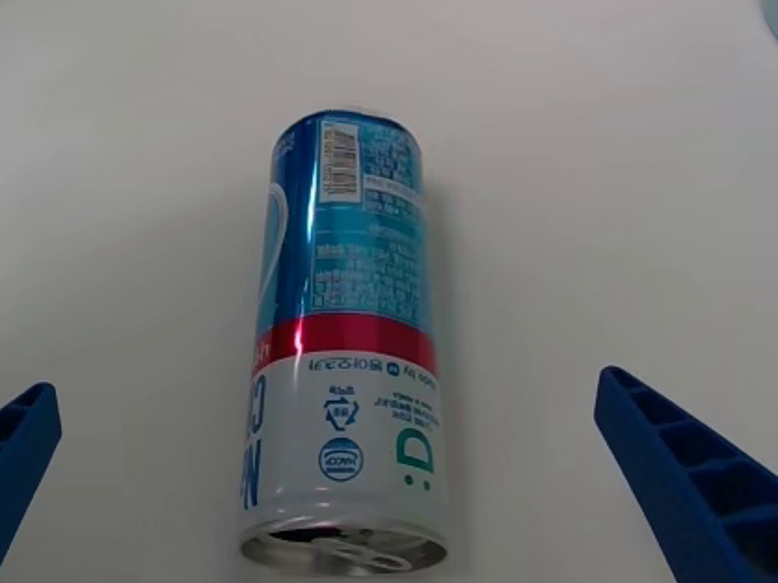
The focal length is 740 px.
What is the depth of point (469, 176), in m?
0.283
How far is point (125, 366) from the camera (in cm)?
24.4
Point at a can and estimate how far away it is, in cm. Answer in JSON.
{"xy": [345, 421], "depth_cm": 17.5}
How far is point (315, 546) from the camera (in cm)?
17.5
